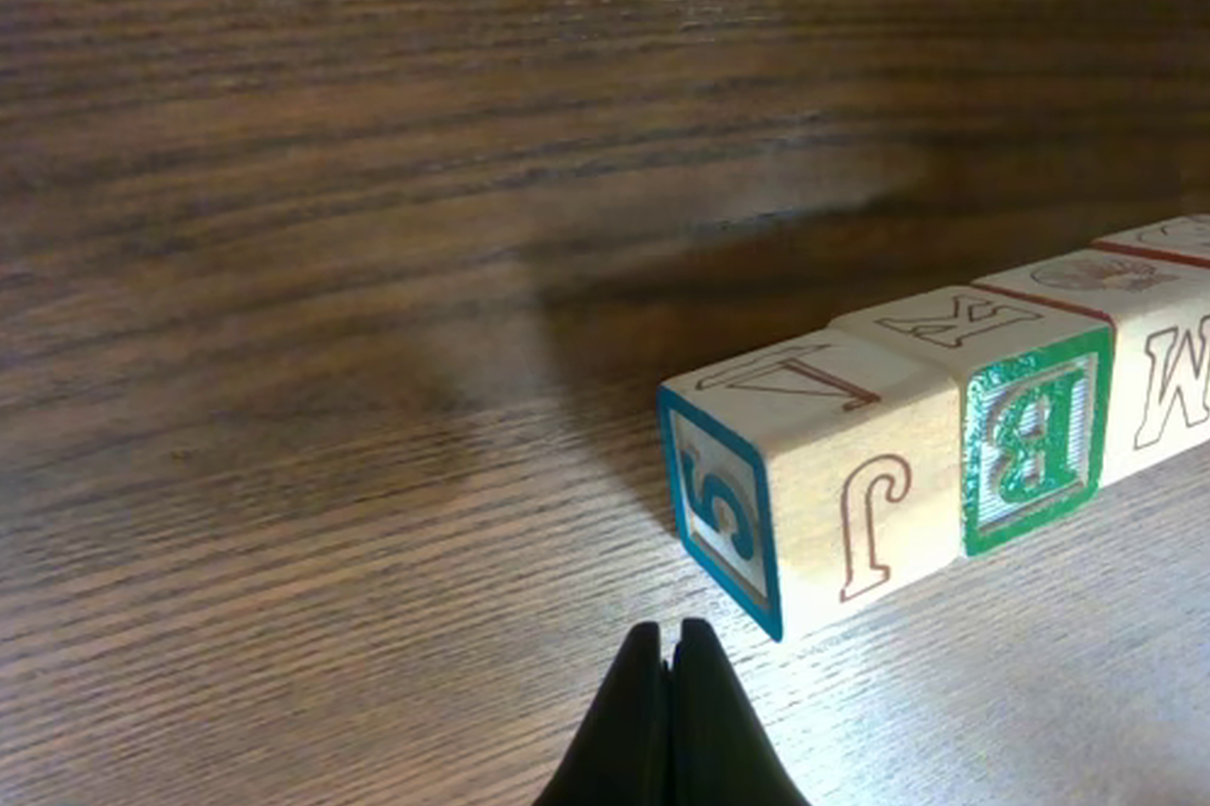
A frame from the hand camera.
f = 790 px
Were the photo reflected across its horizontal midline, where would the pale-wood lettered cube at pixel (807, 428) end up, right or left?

right

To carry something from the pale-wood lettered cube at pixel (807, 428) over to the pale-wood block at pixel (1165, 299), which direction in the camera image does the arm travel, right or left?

right

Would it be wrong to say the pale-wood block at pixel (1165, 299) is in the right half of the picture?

no

